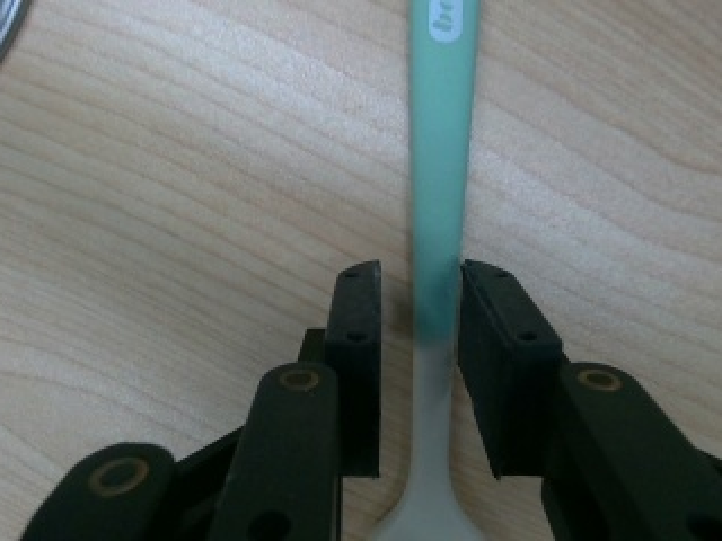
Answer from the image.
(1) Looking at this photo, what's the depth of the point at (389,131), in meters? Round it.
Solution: ~0.11 meters
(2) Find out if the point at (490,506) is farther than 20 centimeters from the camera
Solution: no
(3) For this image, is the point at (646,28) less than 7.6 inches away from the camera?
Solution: yes
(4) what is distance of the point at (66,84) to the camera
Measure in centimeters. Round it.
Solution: ~11 centimeters
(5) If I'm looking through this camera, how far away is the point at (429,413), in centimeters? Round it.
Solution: ~10 centimeters
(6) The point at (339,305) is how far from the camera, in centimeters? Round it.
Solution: ~8 centimeters
